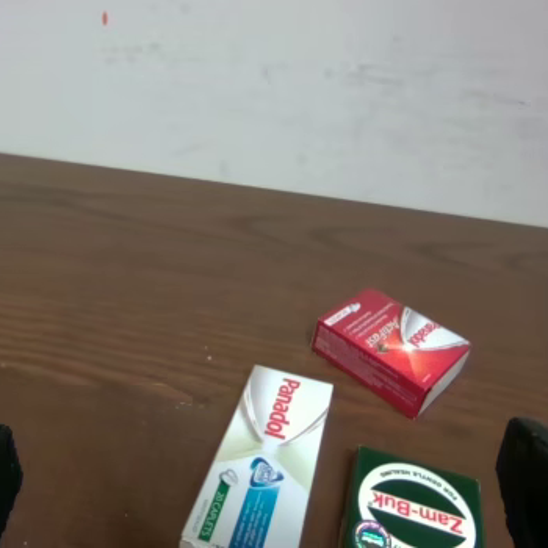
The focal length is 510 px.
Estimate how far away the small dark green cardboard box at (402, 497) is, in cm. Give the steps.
True span ≈ 6.8 cm
Opposite edges: (348, 497), (479, 497)
Apparent span = 479 - 348 = 131 px
Distance from the camera = focal length · true span / apparent span = 510 · 6.8 / 131 = 26.5 cm
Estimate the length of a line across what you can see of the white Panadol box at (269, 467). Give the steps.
True span ≈ 4.9 cm
Opposite edges: (216, 456), (311, 476)
Apparent span = √((311 - 216)² + (476 - 456)²) = 97 px
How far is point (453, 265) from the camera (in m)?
0.508
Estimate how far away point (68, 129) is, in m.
0.595
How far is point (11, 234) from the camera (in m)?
0.467
